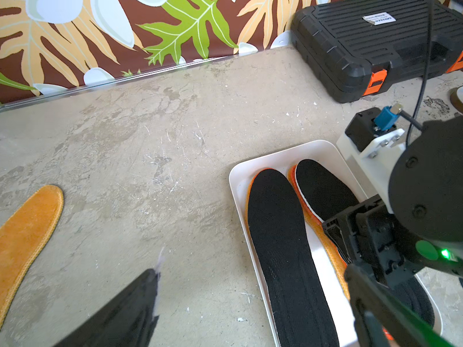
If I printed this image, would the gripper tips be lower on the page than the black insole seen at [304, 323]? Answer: no
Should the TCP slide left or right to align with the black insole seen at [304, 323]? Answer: right
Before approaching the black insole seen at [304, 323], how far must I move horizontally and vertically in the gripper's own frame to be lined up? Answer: 5.7 cm right; 16.3 cm down
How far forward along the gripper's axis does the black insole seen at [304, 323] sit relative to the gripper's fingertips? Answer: approx. 6.4 cm
